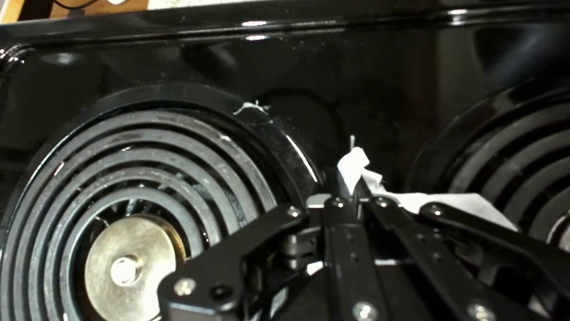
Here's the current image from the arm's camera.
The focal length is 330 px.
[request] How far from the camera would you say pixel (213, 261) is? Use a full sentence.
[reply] The estimated depth of pixel (213, 261) from the camera is 95 mm.
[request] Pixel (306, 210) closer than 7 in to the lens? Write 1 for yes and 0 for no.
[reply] 1
